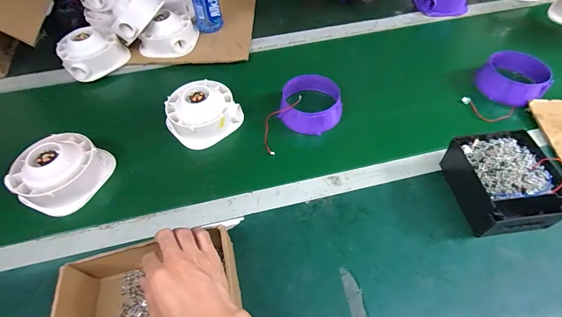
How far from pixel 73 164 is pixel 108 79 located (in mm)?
295

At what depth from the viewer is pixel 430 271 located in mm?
414

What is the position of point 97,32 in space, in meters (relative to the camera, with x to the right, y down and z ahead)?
(-0.423, -0.291, 0.694)

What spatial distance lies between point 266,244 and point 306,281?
7.9cm

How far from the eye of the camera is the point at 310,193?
19.56 inches

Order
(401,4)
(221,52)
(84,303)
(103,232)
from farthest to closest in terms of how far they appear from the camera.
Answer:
(401,4), (221,52), (103,232), (84,303)

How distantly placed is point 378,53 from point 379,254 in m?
0.62

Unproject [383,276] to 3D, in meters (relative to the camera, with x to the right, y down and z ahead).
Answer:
(0.144, 0.164, 0.417)

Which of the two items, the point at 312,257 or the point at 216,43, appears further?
the point at 216,43

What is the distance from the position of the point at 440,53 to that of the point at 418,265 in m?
0.72

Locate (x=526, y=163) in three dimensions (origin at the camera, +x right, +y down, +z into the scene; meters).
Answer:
(0.369, 0.008, 0.436)

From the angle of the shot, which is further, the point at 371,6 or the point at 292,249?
the point at 371,6

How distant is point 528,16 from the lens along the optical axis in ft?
2.70

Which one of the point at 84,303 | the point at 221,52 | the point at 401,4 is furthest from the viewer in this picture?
the point at 401,4

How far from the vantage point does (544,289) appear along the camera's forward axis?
395 mm

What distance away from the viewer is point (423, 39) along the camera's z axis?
847mm

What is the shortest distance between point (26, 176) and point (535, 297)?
0.79 meters

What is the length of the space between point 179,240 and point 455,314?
14.13 inches

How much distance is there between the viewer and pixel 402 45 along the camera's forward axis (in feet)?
2.78

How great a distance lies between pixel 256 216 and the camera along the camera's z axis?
483 mm

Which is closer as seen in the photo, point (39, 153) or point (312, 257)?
point (312, 257)

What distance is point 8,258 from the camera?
1.576 feet

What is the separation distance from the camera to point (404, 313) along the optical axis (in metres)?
0.39
